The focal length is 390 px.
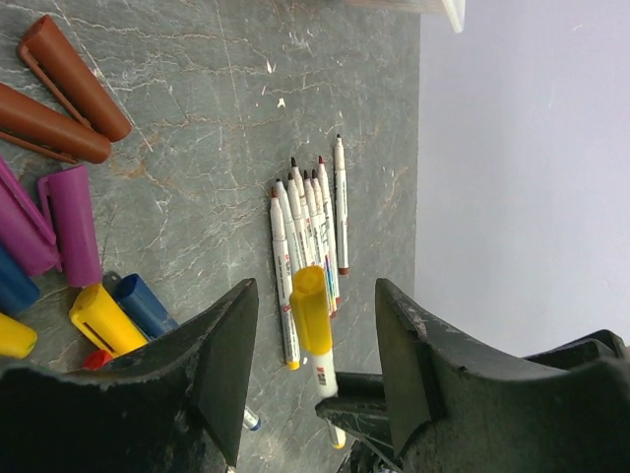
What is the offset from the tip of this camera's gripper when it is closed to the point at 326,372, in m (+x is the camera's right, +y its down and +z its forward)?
(0.004, 0.039, 0.015)

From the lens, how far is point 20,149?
12.0 centimetres

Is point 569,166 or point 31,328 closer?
point 31,328

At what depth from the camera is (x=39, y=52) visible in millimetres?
118

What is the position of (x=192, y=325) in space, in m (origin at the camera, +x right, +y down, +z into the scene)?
(-0.032, 0.023, 0.096)

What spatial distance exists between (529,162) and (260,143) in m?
0.594

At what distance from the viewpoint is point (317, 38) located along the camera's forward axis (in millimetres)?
311

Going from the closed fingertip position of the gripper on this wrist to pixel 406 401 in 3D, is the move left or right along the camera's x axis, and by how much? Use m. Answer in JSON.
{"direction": "right", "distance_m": 0.023}

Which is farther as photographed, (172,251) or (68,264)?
(172,251)

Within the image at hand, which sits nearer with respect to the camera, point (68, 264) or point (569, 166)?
point (68, 264)

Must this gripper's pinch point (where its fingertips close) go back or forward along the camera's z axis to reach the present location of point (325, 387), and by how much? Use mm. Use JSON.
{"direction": "forward", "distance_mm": 23}

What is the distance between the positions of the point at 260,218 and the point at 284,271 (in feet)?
0.135

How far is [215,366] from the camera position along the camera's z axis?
8.6 cm

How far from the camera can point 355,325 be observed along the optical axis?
43.1 cm

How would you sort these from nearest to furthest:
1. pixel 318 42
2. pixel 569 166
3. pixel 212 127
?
pixel 212 127 < pixel 318 42 < pixel 569 166

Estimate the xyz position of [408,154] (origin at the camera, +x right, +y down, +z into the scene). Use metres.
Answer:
(0.144, -0.135, 0.637)

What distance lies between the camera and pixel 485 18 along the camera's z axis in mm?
675

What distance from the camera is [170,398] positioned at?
6.1 cm

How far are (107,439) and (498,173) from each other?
0.748 m

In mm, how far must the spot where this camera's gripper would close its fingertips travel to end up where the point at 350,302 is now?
271

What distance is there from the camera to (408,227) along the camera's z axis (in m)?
0.662

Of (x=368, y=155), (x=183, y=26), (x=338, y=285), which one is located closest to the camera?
(x=183, y=26)

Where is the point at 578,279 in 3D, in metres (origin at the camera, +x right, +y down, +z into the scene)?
(0.448, 0.076, 0.662)

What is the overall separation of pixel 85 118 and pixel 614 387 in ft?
0.523

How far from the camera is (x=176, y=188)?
0.182 m

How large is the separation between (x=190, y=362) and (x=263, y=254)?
180 millimetres

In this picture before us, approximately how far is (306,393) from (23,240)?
0.850 feet
